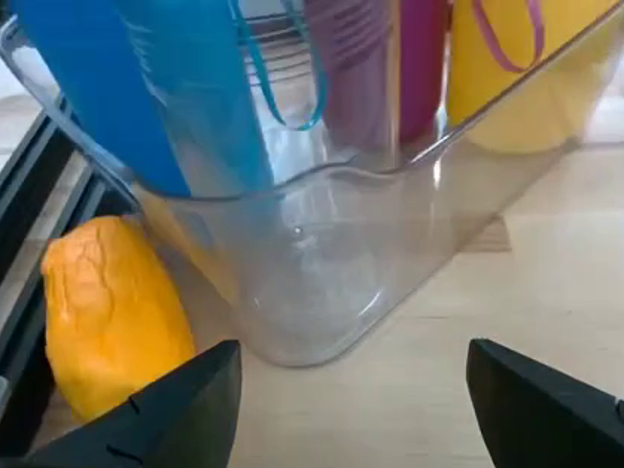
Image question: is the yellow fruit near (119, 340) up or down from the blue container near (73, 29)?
down

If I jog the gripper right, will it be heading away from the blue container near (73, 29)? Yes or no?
Yes

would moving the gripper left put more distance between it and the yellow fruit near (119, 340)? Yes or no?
No

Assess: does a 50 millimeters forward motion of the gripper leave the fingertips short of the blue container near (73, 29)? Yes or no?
Yes

